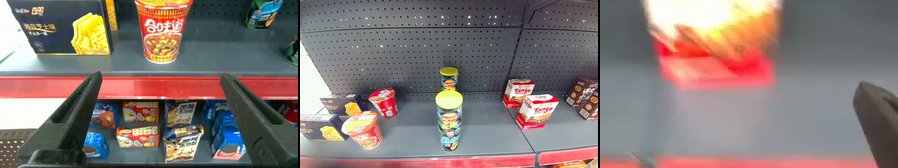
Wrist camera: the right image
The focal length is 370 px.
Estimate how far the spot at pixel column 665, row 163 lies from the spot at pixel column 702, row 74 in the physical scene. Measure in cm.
About 9.8 centimeters, straight-line.
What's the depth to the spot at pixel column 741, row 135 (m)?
Roughly 0.309 meters from the viewpoint.
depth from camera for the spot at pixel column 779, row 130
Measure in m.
I'd estimate 0.315 meters.
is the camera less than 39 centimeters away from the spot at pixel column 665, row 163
Yes
